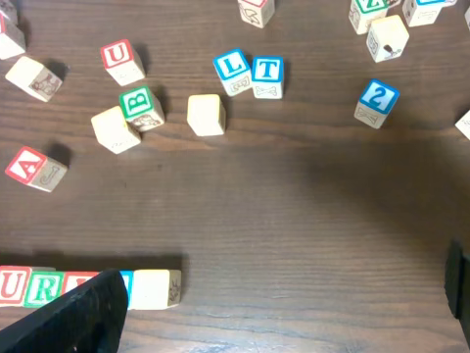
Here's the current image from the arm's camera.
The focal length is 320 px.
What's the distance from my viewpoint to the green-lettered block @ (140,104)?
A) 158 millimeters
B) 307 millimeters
B
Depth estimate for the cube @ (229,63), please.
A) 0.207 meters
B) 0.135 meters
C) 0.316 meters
C
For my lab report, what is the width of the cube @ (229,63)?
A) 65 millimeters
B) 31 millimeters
B
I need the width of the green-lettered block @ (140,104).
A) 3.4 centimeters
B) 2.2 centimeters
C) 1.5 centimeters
A
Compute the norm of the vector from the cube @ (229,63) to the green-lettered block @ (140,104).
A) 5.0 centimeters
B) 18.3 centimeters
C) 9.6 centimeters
C
